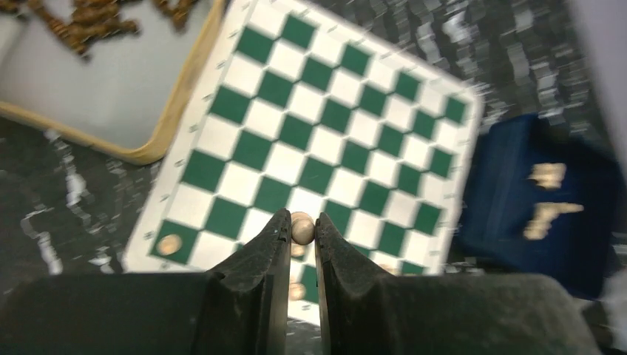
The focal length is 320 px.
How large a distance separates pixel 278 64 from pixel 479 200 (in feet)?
0.94

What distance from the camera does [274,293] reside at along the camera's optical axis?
7.9 cm

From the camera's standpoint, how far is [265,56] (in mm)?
345

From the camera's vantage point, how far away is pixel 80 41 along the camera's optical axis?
0.938 feet

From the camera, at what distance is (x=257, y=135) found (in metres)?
0.34

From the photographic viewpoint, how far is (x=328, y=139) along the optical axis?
1.171ft

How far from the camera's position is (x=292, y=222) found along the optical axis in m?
0.15

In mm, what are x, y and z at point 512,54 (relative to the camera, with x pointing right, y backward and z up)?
(289, -447, 179)

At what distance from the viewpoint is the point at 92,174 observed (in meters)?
0.29

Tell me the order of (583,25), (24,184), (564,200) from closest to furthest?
(24,184), (564,200), (583,25)

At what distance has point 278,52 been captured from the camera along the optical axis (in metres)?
0.35

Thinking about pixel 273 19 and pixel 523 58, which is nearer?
pixel 273 19

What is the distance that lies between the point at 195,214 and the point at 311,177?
0.410 ft

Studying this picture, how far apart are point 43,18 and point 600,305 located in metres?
0.74

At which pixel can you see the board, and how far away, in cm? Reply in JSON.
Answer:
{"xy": [325, 111], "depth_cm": 35.9}

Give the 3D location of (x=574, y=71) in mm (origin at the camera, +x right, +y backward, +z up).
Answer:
(406, -479, 166)

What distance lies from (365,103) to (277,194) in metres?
0.15

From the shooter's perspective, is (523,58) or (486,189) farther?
(523,58)
